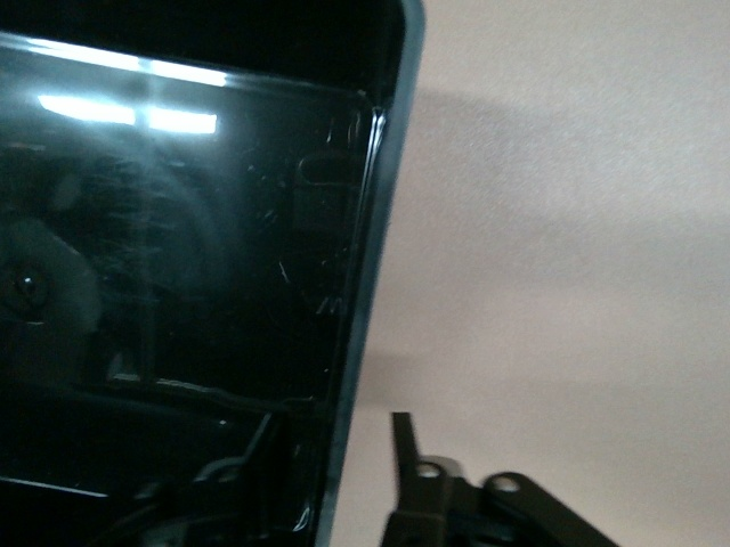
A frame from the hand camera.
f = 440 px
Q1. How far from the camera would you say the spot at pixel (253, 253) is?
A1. about 19.7 cm

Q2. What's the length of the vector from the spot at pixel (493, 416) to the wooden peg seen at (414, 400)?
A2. no wooden peg visible

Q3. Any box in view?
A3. yes

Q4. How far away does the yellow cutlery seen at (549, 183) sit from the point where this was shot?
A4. no yellow cutlery visible

